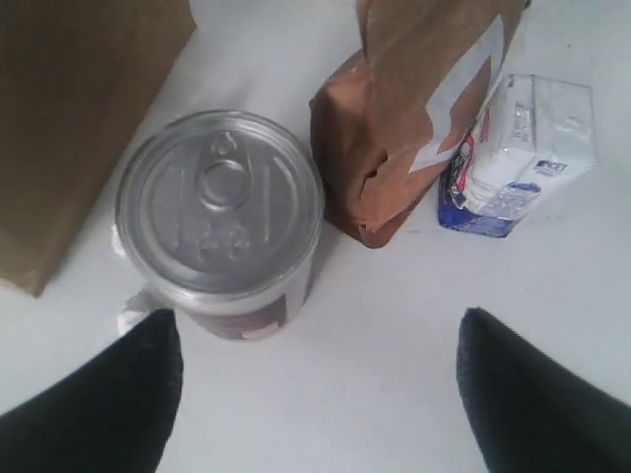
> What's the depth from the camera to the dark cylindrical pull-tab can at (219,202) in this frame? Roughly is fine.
180 mm, roughly.
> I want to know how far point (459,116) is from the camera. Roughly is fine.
The depth is 232 mm.
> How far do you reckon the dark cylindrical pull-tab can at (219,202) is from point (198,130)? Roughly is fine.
Best guess: 31 mm.
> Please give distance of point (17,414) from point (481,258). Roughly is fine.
My estimate is 270 mm.
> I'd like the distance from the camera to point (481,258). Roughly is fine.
300 mm.
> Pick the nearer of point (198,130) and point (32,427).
Point (32,427), it seems.
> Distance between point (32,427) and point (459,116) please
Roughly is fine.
I get 210 mm.
